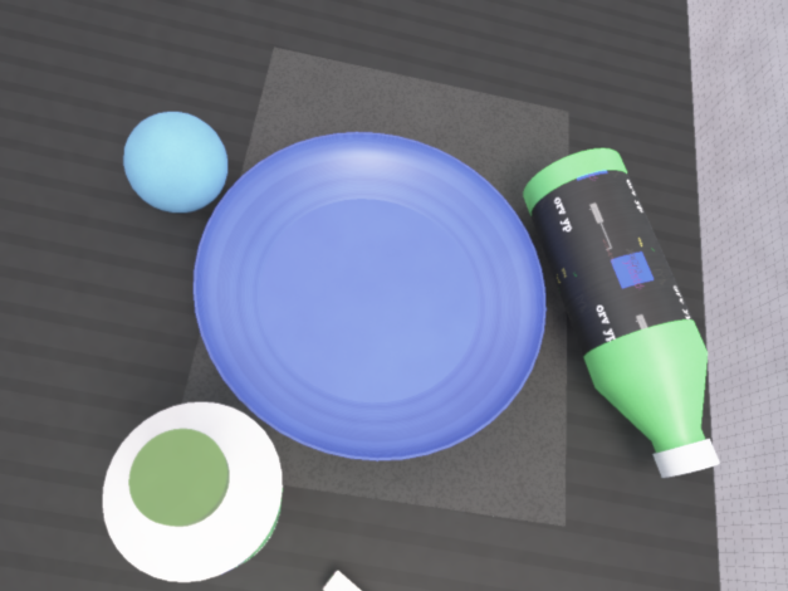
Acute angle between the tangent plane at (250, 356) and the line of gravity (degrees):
64 degrees
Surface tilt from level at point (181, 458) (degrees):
0 degrees
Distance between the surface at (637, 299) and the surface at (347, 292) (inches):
6.4 inches
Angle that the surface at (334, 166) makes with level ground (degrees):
29 degrees
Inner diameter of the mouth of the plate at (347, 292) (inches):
7.8 inches
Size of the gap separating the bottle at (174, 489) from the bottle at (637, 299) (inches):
7.2 inches
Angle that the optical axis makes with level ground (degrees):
65 degrees
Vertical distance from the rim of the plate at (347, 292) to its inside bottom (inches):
0.9 inches
